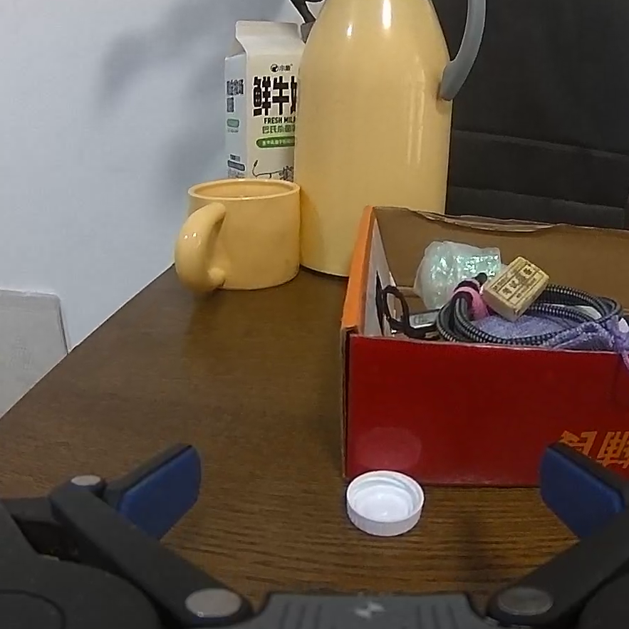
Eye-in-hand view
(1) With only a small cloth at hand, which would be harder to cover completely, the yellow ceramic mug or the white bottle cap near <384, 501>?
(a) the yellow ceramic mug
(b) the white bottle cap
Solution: a
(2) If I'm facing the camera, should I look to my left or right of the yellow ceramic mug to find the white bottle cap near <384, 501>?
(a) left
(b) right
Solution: a
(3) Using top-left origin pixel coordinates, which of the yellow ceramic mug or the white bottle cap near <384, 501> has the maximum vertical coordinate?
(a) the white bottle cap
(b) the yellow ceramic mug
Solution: a
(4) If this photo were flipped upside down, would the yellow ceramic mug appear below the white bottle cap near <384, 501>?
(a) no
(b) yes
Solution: b
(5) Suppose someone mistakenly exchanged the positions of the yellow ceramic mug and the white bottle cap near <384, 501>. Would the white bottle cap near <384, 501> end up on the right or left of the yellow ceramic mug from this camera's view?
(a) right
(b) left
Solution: b
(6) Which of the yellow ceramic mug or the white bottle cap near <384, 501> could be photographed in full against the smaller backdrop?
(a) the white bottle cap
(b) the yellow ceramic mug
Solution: a
